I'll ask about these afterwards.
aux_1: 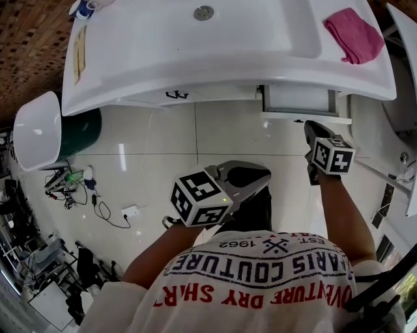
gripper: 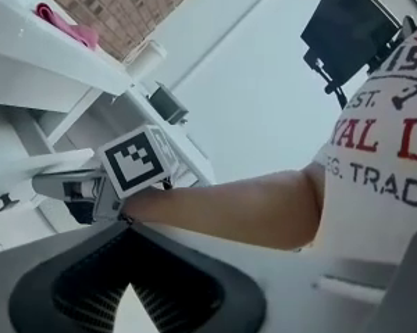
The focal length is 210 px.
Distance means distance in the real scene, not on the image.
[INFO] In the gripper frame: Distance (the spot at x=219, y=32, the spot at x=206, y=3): 0.26m
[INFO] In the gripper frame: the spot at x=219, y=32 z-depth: 1.39m
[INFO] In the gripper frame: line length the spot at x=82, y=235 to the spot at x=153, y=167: 0.14m
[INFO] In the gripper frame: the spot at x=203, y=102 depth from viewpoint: 1.48m
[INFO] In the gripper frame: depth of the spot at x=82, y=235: 0.08m
